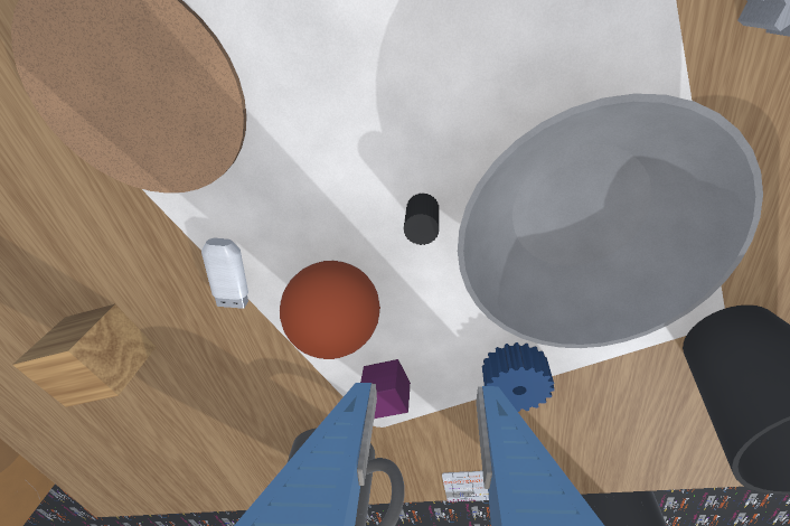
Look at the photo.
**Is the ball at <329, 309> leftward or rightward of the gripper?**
Left.

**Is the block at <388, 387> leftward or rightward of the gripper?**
Left.

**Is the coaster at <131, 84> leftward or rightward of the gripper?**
Left.

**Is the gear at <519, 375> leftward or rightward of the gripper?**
Right.

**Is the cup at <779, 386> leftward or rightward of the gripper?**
Right.

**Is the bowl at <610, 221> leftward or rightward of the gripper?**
Right.

